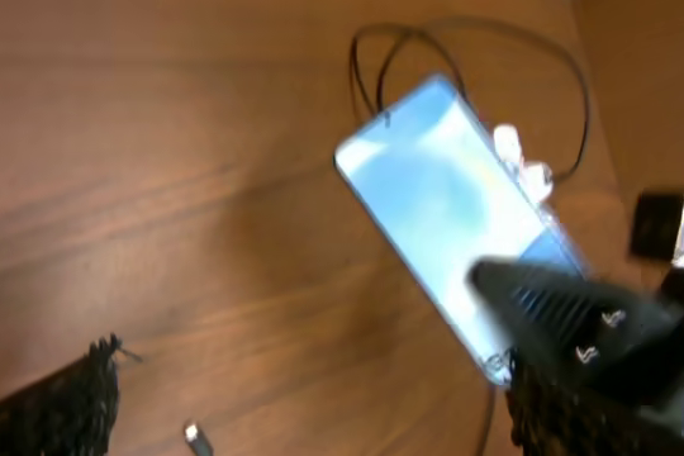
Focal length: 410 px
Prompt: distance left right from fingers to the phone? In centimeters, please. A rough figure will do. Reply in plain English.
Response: Roughly 7 cm right.

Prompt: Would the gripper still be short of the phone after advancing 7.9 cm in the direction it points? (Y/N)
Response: Y

